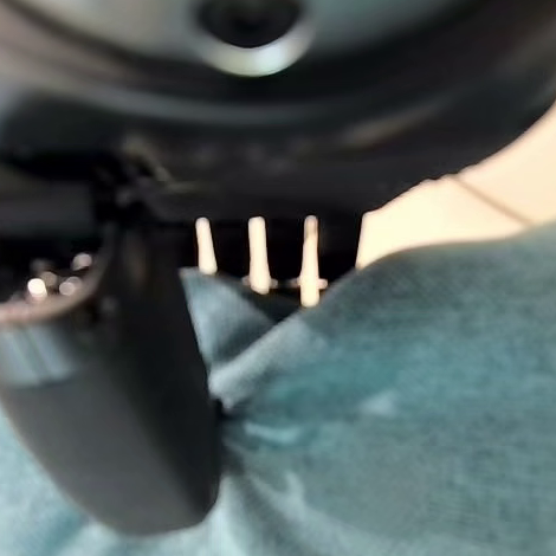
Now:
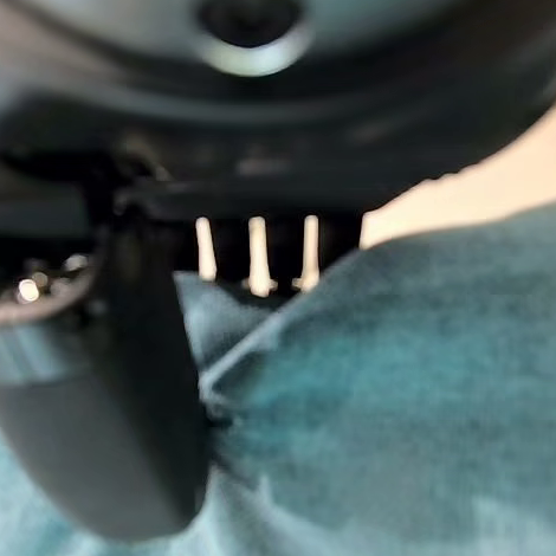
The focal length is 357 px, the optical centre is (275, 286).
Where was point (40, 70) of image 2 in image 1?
on the gripper
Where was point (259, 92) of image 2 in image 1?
on the gripper
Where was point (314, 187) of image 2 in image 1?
on the gripper
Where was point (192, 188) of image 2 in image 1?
on the gripper
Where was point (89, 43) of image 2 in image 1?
on the gripper
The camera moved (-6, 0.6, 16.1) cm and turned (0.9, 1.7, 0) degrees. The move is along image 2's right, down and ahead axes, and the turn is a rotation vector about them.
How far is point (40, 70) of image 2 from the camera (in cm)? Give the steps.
Match in image 1: it moves with the camera, so can't triangulate
Depth by eye ≈ 4.1 cm
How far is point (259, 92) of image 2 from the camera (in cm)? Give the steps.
Match in image 1: it moves with the camera, so can't triangulate
Depth by eye ≈ 4.5 cm
